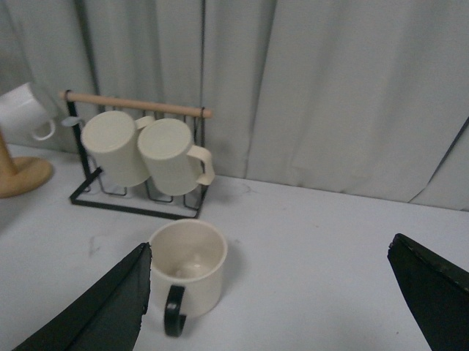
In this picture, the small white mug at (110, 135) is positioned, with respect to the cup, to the left.
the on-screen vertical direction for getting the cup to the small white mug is up
